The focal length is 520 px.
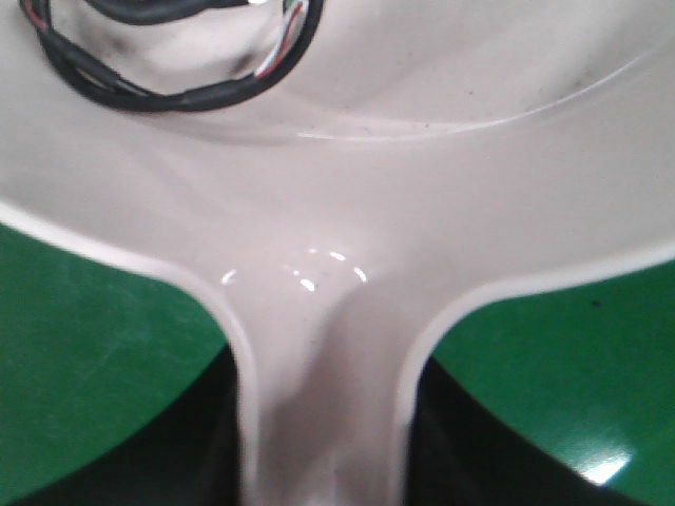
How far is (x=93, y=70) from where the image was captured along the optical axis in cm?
13.1

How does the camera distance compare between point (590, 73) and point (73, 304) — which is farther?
point (73, 304)

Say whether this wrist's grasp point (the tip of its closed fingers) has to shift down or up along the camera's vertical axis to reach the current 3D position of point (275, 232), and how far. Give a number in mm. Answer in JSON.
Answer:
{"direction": "up", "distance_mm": 30}

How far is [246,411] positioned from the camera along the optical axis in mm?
104

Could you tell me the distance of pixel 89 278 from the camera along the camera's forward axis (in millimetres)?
173

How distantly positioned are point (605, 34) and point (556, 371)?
0.110m

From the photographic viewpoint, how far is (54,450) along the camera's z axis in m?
0.204

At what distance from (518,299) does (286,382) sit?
103 millimetres

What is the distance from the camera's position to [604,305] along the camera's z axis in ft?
0.559

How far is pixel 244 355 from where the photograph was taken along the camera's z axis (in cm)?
10.7

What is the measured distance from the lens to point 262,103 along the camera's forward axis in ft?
0.479

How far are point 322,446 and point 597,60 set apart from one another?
0.122 m

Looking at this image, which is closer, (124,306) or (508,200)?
(508,200)

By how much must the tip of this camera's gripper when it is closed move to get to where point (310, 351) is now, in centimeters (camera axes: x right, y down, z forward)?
(-0.2, -0.5, -1.4)

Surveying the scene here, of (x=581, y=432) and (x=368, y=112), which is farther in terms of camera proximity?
(x=581, y=432)

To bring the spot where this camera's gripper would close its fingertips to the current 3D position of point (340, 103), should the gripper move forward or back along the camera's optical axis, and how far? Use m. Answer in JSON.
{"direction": "forward", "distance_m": 0.026}

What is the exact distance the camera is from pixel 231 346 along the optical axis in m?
0.114

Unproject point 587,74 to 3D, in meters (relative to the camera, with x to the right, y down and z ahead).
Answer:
(0.073, -0.043, 0.143)

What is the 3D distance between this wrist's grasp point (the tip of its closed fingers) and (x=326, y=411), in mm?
20

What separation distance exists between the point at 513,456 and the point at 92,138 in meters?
0.105

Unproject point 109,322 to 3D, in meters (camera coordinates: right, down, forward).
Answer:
(-0.072, 0.031, 0.180)

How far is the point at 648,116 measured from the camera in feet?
0.438

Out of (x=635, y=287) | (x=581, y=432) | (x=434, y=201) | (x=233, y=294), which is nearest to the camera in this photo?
(x=233, y=294)

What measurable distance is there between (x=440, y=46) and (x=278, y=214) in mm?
63

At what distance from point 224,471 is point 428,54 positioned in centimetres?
11.2

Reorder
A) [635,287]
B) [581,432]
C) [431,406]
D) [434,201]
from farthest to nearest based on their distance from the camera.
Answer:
[581,432], [635,287], [434,201], [431,406]

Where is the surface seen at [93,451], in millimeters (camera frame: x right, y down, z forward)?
(-87, 85, 203)
